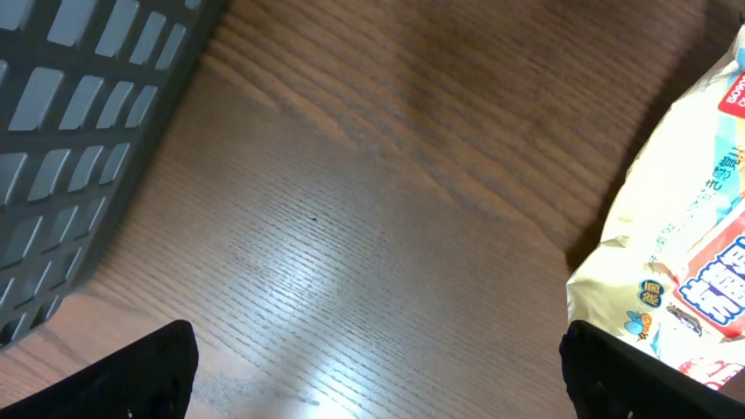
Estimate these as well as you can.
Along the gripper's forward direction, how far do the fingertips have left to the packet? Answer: Roughly 11.0 centimetres.
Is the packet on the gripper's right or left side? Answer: Right.
